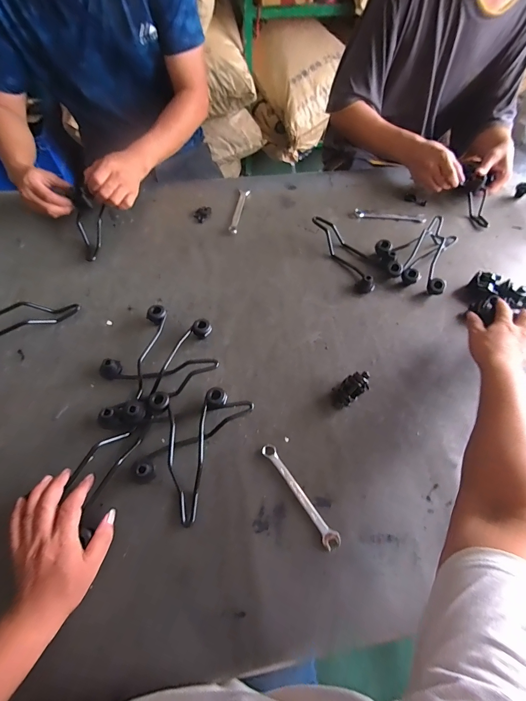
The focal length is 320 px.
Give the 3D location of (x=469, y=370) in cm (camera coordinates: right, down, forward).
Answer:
(37.2, 3.6, 57.5)

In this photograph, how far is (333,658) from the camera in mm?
398

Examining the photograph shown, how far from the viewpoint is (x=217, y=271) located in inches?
26.23

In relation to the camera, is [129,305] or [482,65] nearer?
[129,305]

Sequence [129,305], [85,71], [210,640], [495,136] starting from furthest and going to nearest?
[495,136] > [85,71] > [129,305] > [210,640]

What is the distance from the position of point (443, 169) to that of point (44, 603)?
1009 mm

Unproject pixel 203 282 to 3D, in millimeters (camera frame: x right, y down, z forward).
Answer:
(-123, -140, 655)

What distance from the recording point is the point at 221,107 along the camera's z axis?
1438 millimetres

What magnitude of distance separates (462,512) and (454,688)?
0.185 meters

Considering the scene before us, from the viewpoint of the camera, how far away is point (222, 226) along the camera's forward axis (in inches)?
28.40

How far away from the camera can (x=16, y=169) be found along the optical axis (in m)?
0.646

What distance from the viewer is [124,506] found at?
0.457 m

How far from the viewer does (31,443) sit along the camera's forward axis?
50.3cm

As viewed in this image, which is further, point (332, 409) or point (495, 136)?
point (495, 136)

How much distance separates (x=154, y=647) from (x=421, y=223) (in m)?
0.898

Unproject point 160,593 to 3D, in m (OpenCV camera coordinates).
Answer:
(-0.135, 0.319, 0.418)

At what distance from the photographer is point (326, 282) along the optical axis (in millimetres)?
657

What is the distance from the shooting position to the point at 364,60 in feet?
2.434

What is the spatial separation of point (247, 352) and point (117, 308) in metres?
0.269

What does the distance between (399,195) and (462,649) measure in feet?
2.747

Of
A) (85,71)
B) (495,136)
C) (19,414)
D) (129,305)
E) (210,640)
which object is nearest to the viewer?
(210,640)

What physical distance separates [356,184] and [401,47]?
0.298 meters

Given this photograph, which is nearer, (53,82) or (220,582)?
(220,582)
